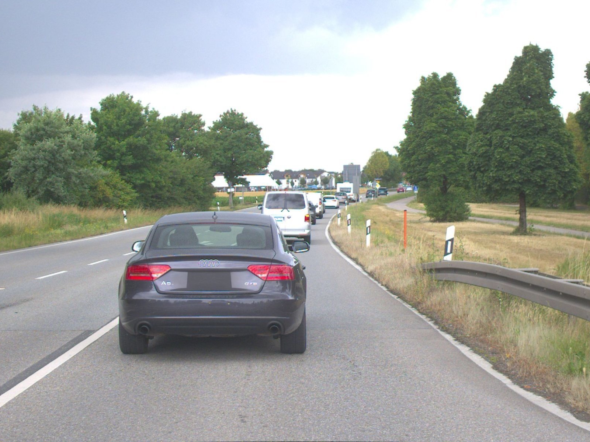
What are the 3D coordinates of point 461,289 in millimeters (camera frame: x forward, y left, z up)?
(18167, -2392, -980)

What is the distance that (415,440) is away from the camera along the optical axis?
808 centimetres

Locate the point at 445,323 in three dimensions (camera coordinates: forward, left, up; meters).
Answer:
(15.50, -1.84, -1.25)

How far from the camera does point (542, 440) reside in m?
8.02

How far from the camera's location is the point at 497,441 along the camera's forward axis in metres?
8.07

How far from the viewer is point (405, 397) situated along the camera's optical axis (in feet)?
32.5

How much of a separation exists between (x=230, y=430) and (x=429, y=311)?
928 centimetres

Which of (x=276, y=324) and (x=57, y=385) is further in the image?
(x=276, y=324)

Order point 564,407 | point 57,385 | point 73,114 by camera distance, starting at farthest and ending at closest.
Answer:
point 73,114 > point 57,385 > point 564,407

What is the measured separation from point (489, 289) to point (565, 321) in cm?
292

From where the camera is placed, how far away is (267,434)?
8238 mm

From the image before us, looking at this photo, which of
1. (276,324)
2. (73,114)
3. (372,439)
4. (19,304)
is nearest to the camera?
(372,439)

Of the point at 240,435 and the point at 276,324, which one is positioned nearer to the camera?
the point at 240,435

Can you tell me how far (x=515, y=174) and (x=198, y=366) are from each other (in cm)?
5729

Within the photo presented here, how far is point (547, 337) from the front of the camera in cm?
1209

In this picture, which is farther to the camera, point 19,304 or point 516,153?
point 516,153

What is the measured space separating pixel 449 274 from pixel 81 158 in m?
56.3

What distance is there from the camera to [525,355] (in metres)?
11.8

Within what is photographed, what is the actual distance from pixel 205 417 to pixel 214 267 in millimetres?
2407

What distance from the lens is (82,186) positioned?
7622 centimetres

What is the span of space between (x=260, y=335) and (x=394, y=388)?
4.62 feet

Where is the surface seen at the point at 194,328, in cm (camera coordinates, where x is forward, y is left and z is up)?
(1113, 88, -94)

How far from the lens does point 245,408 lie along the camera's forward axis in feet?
30.2
